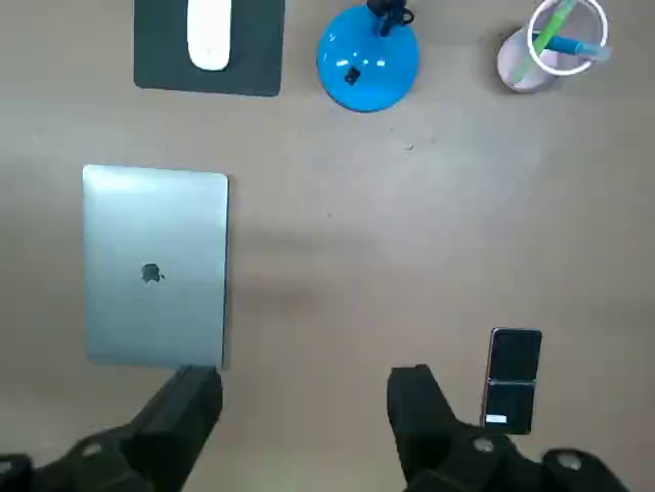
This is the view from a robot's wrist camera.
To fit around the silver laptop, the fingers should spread 21.2 cm.
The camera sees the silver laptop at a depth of 57.7 cm.
